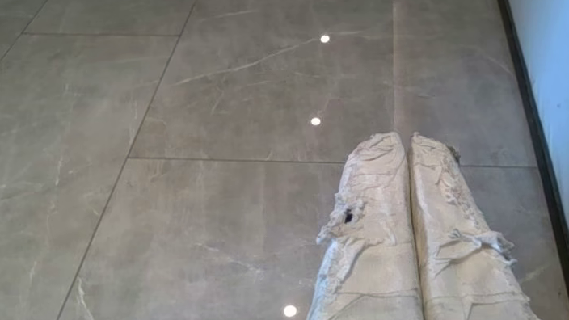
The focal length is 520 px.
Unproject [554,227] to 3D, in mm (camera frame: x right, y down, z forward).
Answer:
(492, 122, 887)

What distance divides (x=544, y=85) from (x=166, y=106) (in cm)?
81.3

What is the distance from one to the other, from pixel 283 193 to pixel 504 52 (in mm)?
690

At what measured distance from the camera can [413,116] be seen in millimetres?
1119

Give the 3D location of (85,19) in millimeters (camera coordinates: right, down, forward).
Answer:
(-524, -373, 1492)

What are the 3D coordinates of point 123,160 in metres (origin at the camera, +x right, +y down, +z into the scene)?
(-0.321, 0.002, 1.109)

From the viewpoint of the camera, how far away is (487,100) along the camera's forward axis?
3.724 ft

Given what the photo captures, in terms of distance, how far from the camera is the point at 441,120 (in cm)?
110.2

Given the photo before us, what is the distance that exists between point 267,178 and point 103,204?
0.313 metres

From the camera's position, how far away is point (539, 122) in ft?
3.361

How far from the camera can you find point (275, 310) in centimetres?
84.0

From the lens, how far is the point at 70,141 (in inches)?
46.07

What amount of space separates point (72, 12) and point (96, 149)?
567 millimetres

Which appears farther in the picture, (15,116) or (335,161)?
(15,116)

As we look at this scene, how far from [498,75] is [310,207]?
0.590 meters

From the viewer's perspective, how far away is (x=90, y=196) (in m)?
1.056

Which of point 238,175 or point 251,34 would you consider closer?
point 238,175

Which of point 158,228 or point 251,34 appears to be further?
point 251,34

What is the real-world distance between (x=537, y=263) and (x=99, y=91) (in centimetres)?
101.4

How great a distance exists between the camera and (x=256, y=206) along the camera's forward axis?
3.239ft

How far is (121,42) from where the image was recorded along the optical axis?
1400 millimetres

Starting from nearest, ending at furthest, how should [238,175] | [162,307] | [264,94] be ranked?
[162,307], [238,175], [264,94]

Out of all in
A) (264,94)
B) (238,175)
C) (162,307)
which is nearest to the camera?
(162,307)
